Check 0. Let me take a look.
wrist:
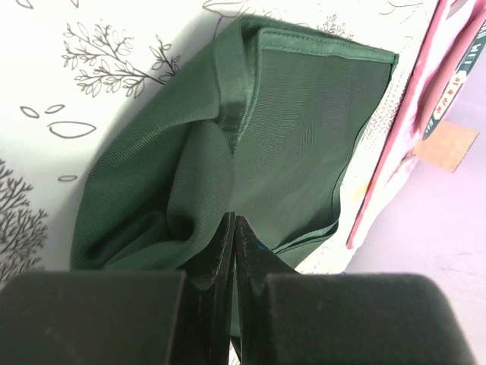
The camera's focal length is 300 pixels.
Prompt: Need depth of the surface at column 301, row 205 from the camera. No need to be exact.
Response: Somewhere near 240 mm.

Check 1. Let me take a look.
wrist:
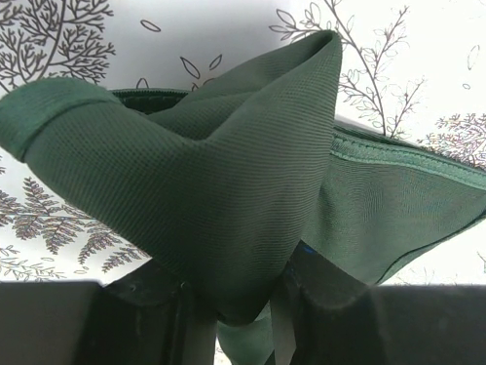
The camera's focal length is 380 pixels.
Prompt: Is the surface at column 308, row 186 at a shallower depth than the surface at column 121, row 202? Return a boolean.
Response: False

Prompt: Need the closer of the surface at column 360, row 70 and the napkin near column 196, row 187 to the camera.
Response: The napkin near column 196, row 187 is closer.

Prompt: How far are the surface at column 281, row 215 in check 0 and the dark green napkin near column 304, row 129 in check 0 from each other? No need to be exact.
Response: Close to 70 mm.

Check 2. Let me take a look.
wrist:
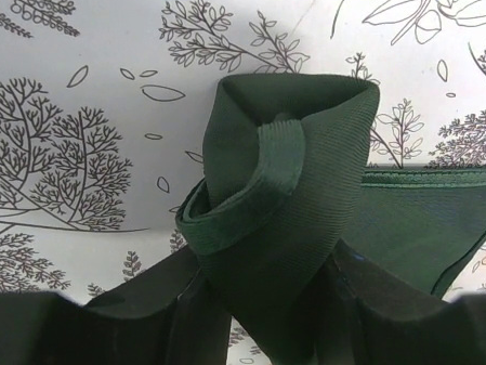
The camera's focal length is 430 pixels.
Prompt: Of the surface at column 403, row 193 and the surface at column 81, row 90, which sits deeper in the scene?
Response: The surface at column 403, row 193 is more distant.

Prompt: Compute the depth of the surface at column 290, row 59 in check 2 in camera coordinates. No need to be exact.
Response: It's about 116 mm away.

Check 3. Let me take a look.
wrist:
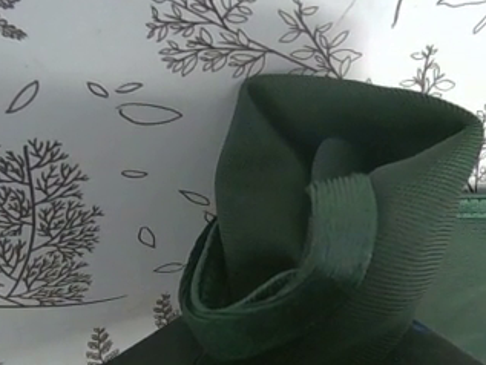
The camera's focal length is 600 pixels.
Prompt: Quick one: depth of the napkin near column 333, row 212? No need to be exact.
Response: The napkin near column 333, row 212 sits about 96 mm away.

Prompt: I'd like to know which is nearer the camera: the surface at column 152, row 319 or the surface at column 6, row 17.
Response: The surface at column 6, row 17 is closer.

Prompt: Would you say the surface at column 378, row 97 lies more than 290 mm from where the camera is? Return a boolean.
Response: False

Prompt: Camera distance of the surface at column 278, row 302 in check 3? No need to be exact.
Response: That's 94 mm.

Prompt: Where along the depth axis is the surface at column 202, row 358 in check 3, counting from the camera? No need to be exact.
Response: 87 mm.

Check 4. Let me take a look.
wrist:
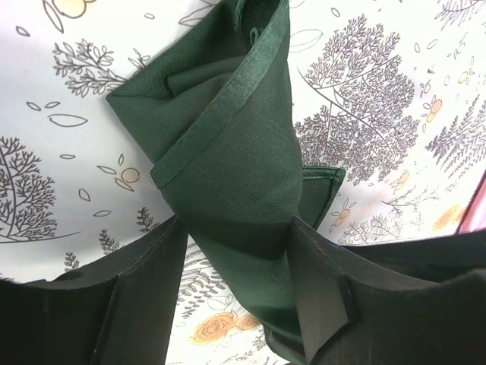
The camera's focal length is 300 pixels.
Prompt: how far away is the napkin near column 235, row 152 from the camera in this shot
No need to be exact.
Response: About 109 mm.

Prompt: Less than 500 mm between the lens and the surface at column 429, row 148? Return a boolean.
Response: True

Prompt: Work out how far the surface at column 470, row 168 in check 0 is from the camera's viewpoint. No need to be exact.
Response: The depth is 652 mm.

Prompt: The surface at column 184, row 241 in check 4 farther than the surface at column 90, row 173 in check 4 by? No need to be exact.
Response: Looks like 31 mm.

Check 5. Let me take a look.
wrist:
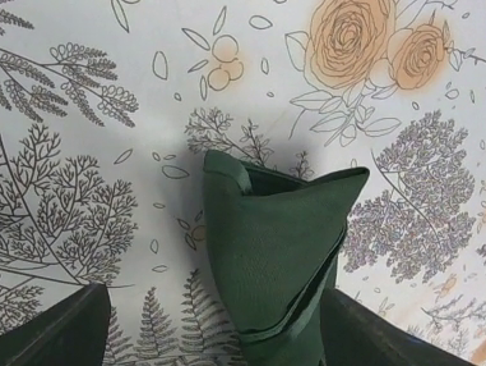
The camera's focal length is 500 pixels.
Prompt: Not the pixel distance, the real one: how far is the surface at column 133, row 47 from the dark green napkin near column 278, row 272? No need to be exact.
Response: Roughly 97 mm in a straight line.

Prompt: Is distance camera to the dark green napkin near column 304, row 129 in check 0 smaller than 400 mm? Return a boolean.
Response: True

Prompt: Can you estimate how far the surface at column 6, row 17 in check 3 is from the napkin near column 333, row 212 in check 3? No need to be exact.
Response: The distance is about 57 mm.

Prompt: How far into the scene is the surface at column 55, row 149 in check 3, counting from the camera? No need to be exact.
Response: 111 mm or so.

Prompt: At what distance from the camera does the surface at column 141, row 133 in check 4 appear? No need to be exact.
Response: About 108 mm from the camera.

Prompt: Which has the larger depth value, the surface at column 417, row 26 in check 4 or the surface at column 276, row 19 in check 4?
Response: The surface at column 417, row 26 in check 4 is more distant.

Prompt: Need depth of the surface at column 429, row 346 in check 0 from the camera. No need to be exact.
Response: Approximately 29 mm.

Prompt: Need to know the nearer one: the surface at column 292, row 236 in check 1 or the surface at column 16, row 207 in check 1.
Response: Closer: the surface at column 292, row 236 in check 1

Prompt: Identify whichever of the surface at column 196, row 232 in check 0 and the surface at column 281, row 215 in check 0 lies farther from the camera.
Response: That's the surface at column 281, row 215 in check 0.

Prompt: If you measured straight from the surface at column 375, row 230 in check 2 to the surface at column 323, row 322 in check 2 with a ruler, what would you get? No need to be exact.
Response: Somewhere around 91 mm.

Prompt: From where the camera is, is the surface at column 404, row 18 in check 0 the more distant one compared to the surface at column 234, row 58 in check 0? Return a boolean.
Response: True

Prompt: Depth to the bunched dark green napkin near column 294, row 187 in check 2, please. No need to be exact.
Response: Around 90 mm.

